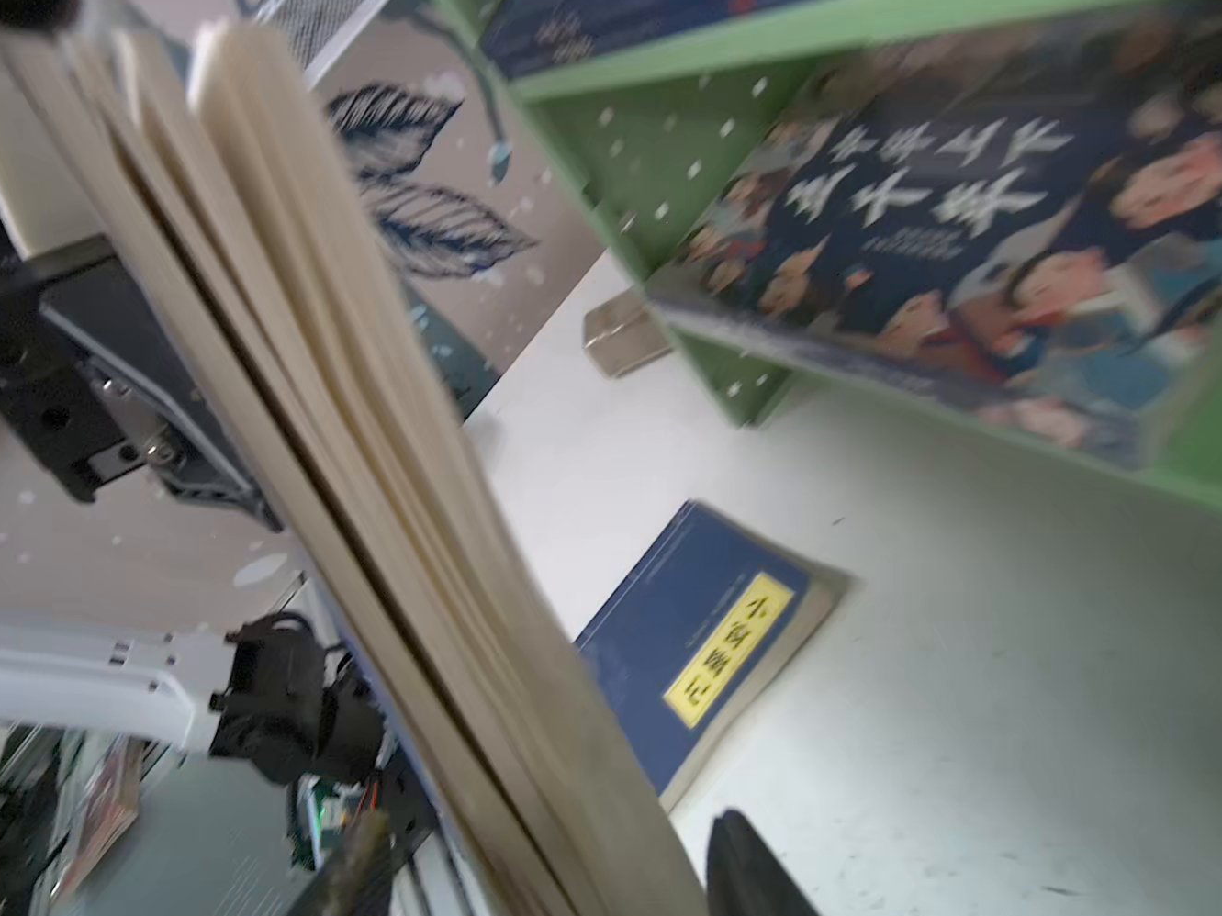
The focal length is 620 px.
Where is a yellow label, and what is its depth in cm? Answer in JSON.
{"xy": [756, 608], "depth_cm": 36.4}
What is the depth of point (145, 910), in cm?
61.2
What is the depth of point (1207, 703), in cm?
24.6
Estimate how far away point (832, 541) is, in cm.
37.6
